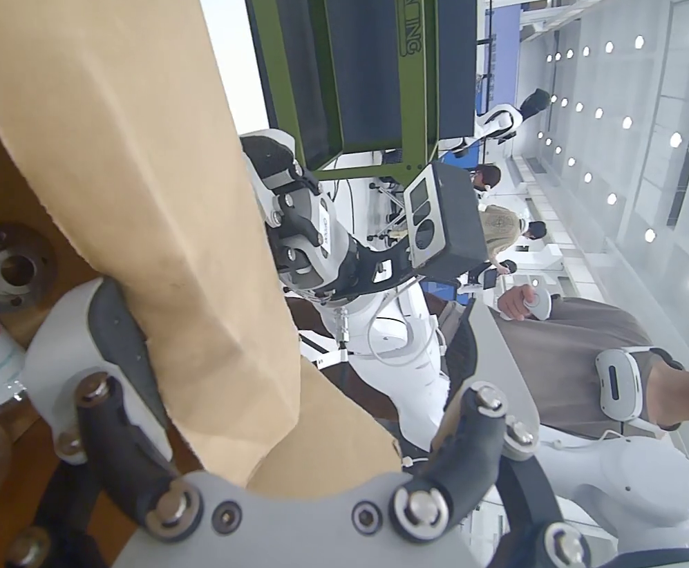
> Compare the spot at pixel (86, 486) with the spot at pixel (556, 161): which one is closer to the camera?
Of the two, the spot at pixel (86, 486) and the spot at pixel (556, 161), the one nearest the camera is the spot at pixel (86, 486).
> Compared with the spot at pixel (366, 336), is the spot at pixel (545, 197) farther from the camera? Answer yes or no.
Yes.
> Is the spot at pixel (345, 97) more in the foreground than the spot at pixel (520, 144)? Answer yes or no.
Yes.
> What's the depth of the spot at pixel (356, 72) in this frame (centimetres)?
Seen from the camera, the spot at pixel (356, 72) lies at a depth of 107.1 centimetres.
